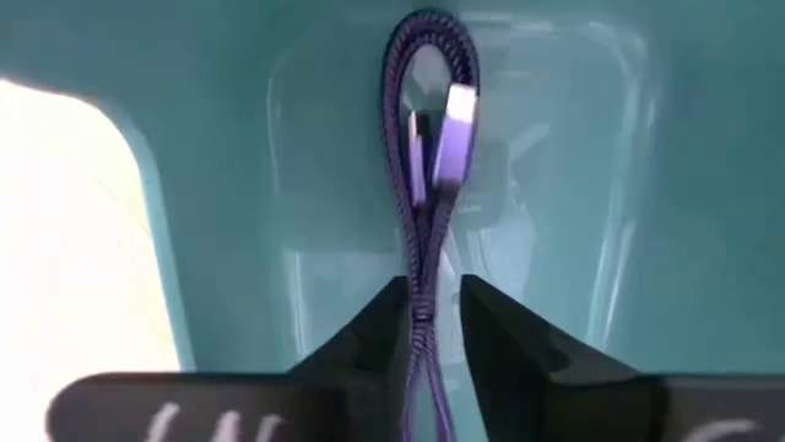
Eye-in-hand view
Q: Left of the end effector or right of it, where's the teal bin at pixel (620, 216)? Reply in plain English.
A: In the photo, the teal bin at pixel (620, 216) is found to the right of the gripper.
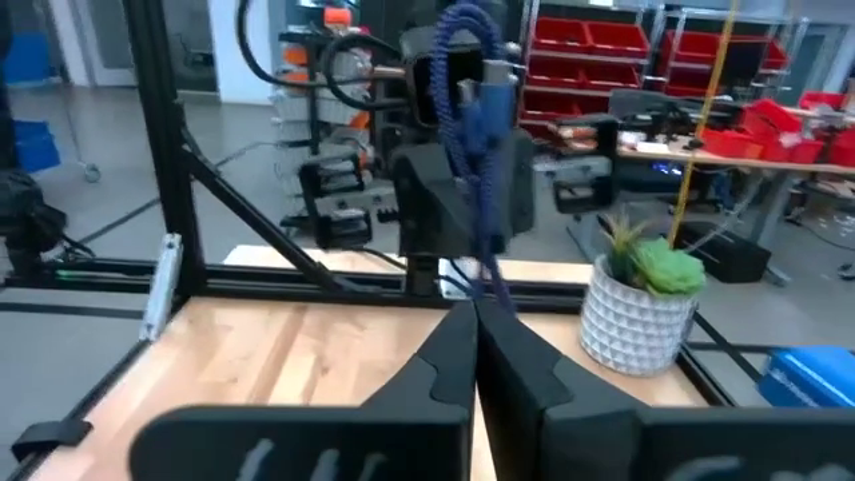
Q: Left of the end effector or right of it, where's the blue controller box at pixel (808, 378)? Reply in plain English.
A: In the photo, the blue controller box at pixel (808, 378) is found to the right of the gripper.
